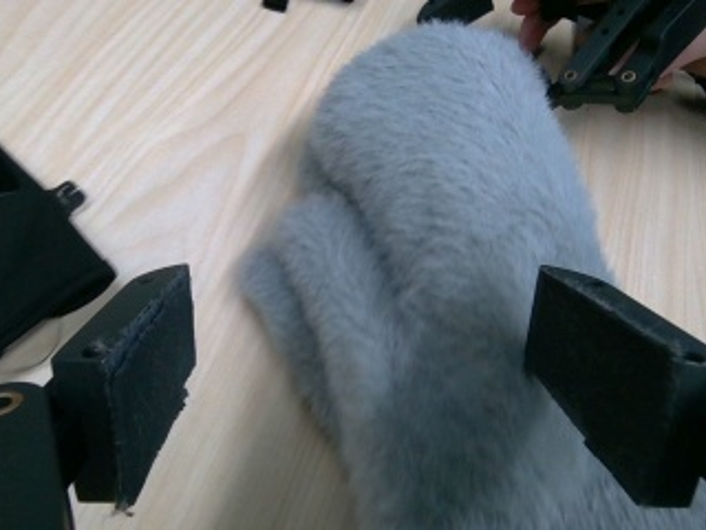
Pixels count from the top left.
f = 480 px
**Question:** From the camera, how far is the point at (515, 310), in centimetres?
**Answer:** The camera is 10.3 cm from the point at (515, 310).

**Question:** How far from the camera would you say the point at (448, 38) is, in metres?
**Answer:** Estimated at 0.166 m.

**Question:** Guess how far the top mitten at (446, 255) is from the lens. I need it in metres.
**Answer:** Somewhere near 0.129 m.

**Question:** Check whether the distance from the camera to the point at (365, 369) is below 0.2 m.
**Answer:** Yes

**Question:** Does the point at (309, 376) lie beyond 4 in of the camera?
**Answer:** Yes

